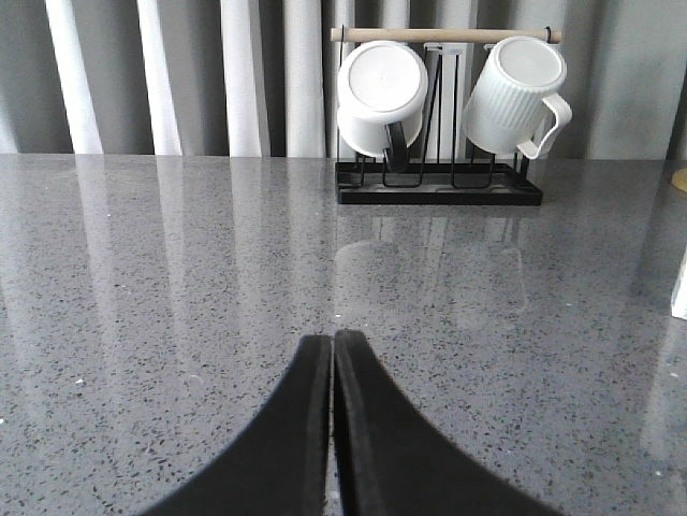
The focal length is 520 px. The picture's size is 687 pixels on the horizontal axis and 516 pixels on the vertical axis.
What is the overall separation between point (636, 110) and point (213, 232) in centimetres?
62.1

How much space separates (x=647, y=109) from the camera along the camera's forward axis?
751 mm

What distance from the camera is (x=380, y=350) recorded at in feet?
1.055

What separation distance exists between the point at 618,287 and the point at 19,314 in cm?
43.0

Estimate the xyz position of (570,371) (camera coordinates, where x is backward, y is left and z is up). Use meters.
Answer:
(-0.304, -0.130, -0.078)

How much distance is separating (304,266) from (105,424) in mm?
200

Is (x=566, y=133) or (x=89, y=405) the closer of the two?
(x=89, y=405)

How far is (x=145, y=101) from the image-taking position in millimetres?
770

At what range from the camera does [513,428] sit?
262 mm

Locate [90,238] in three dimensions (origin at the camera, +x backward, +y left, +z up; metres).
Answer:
(-0.478, 0.228, -0.003)

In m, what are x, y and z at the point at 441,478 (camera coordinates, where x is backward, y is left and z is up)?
(-0.064, -0.012, -0.030)

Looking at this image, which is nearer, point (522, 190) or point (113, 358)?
point (113, 358)

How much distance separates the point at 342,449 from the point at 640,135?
2.702 feet

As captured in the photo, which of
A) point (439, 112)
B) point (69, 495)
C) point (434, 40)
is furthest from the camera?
point (439, 112)

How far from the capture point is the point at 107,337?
0.332m

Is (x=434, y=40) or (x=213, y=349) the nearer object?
(x=213, y=349)

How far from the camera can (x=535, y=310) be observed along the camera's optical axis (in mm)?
370

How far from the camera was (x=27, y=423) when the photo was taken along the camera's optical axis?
0.863 ft

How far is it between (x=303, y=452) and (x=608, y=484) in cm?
21.6

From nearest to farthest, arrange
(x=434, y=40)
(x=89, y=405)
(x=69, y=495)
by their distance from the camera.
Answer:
(x=69, y=495) → (x=89, y=405) → (x=434, y=40)

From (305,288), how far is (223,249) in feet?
0.338

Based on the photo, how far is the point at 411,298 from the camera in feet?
1.255

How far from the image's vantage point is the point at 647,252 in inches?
18.42
